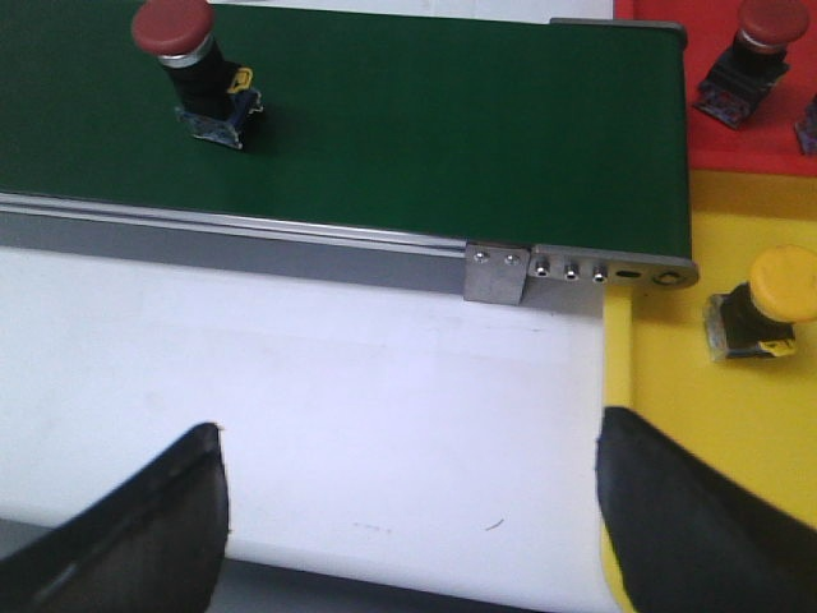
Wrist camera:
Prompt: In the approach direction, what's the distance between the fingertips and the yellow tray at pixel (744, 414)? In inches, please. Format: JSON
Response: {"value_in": 7.8}

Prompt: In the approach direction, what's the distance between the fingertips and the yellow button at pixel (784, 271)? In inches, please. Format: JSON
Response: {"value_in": 7.0}

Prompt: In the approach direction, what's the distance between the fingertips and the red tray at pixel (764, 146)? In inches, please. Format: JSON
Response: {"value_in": 12.4}

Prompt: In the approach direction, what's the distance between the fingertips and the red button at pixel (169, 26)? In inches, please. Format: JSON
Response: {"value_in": 8.4}

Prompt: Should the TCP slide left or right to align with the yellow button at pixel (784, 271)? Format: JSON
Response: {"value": "right"}

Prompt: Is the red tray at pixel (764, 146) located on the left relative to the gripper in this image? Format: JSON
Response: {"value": false}

